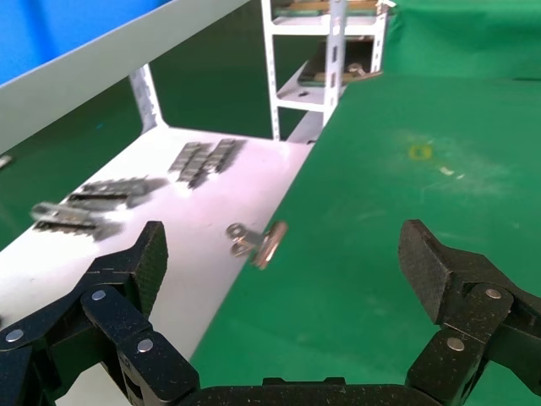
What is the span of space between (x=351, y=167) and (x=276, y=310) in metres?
0.25

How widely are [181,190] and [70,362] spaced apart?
586mm

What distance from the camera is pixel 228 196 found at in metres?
0.65

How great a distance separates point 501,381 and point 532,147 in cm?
36.7

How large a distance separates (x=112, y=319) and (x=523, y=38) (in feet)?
4.64

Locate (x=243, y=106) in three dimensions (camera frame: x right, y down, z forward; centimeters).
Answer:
(-17.4, -60.0, 230.2)

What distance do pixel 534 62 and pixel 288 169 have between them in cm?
97.9

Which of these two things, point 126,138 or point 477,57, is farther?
point 126,138

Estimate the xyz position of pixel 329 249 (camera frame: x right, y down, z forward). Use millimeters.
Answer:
(66, 53, 421)

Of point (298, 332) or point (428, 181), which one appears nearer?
point (298, 332)

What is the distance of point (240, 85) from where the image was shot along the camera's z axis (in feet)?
8.29

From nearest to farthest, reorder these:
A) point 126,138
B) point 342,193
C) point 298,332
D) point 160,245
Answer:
point 160,245 → point 298,332 → point 342,193 → point 126,138

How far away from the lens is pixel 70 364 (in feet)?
0.32

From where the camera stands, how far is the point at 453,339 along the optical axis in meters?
0.09

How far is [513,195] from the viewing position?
0.47 metres

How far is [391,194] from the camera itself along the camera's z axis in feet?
1.58

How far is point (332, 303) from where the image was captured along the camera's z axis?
369 mm

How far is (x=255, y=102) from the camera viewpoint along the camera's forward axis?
2.33m

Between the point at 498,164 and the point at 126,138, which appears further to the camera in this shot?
the point at 126,138

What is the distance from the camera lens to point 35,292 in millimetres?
483

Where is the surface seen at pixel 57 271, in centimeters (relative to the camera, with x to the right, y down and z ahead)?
(-30.8, 9.9, 51.5)

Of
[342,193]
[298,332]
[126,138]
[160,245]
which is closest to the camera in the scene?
[160,245]

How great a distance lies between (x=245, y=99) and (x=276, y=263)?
2.10 metres
